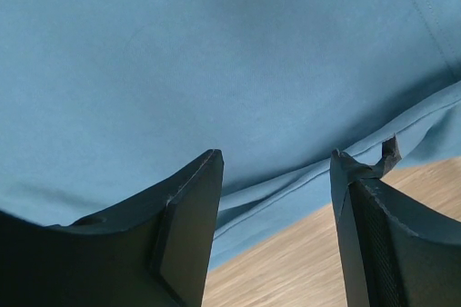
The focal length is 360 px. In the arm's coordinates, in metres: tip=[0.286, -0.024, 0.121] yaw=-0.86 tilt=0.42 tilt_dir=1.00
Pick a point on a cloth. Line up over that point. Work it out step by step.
Cloth: pixel (275, 34)
Spot straight below the gripper: (297, 70)
Error right in the image ~ -0.015 m
Error up in the image ~ 0.025 m
Image right, in the arm's axes = (cos(yaw), sin(yaw)) = (cos(-0.86), sin(-0.86)) = (0.652, -0.758)
Image up, in the arm's axes = (-sin(yaw), cos(yaw)) = (0.758, 0.652)
Move = error right * image right + error up * image up = -0.015 * (0.652, -0.758) + 0.025 * (0.758, 0.652) = (0.009, 0.028) m
New position = tip + move = (0.286, -0.024) + (0.009, 0.028) = (0.295, 0.004) m
Length of the move = sqrt(0.009**2 + 0.028**2) = 0.029 m
Already lined up (within 0.02 m)? 0.029 >= 0.02, so no
